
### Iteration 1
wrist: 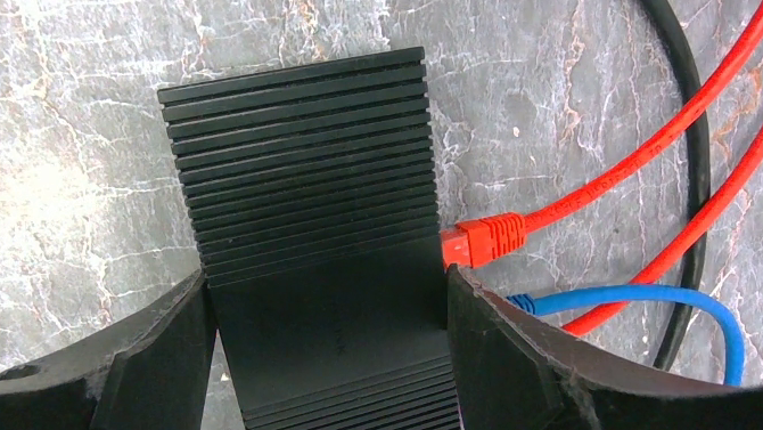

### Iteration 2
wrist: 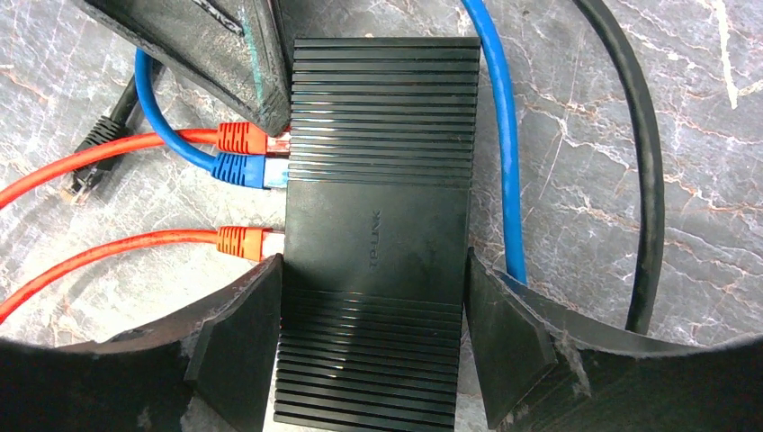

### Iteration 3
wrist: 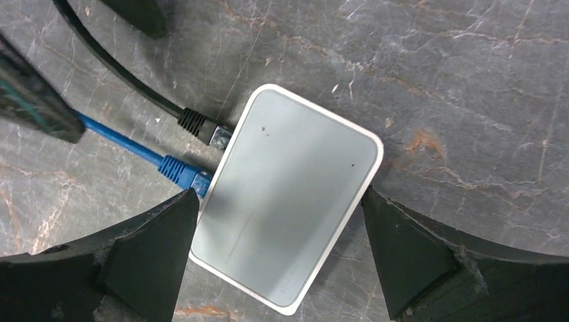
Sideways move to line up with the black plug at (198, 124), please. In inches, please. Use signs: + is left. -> +2
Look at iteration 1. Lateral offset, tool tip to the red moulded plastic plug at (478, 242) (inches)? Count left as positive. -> -2
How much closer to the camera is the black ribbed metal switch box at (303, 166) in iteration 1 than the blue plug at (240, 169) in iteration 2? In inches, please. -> 1
